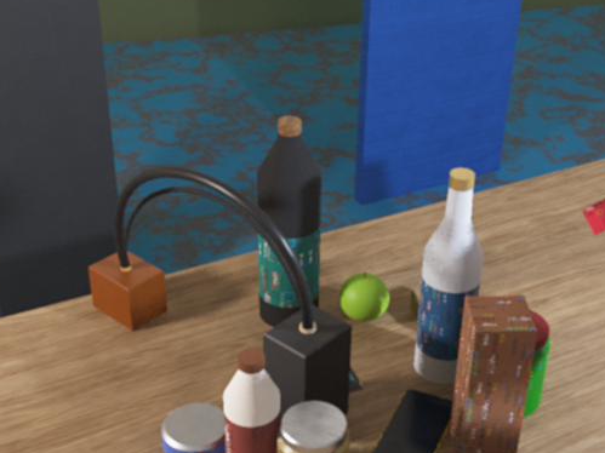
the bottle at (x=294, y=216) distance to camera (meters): 1.32
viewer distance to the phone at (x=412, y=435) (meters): 1.22
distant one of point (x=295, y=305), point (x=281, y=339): point (x=295, y=305)
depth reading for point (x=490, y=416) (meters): 1.15
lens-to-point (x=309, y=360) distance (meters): 1.15
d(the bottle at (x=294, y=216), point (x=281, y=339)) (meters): 0.21
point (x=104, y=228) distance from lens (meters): 2.50
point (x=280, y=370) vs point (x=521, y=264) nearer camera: point (x=280, y=370)
